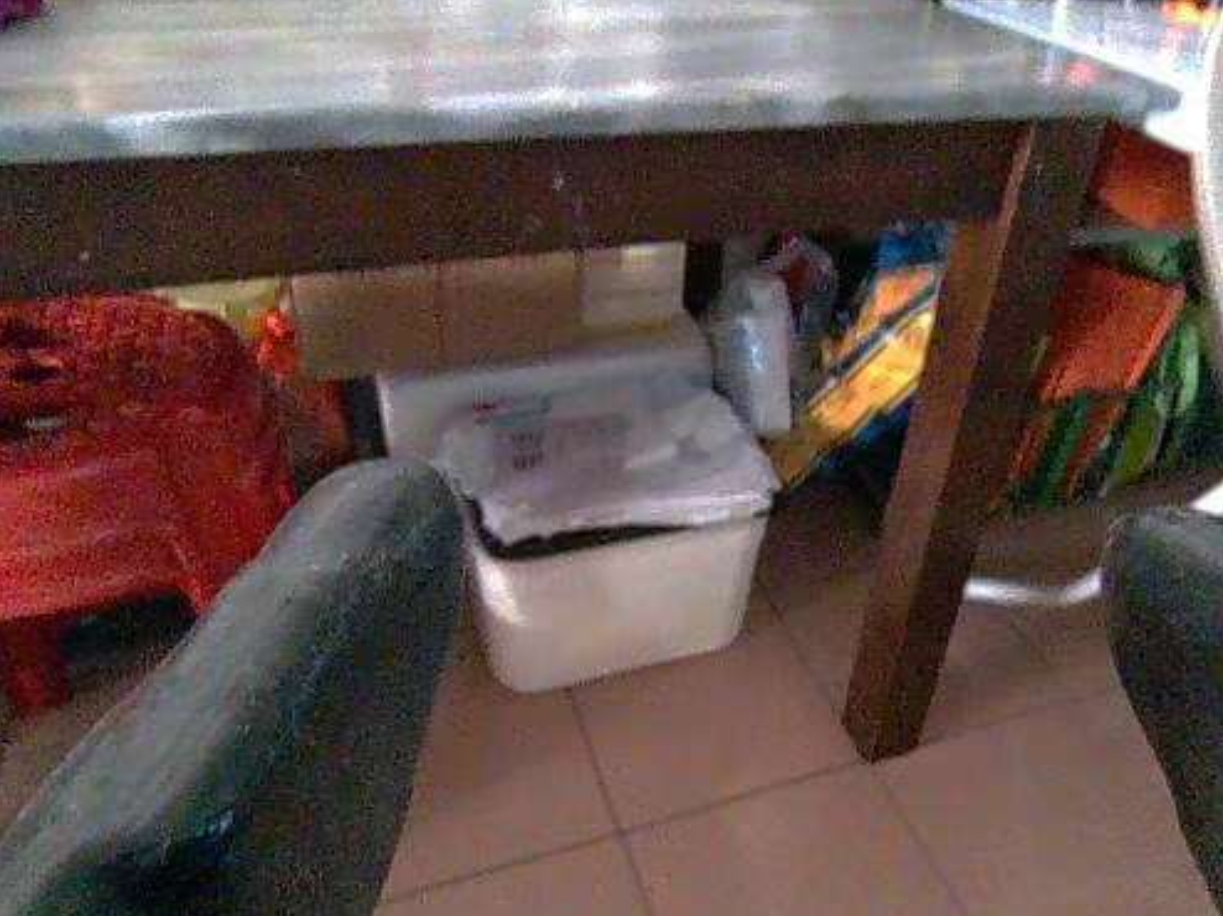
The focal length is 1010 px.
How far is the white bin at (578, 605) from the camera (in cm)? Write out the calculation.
Real size: about 28.7 cm
Endpoints: (475, 608), (745, 601)
Apparent size = sqrt((745 - 475)^2 + (608 - 601)^2) = 270 px
Distance = focal length * real size / apparent size = 1010 * 28.7 / 270 = 107.4 cm
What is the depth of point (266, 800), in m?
0.061
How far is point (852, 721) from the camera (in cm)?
105.0
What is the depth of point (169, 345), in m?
0.754
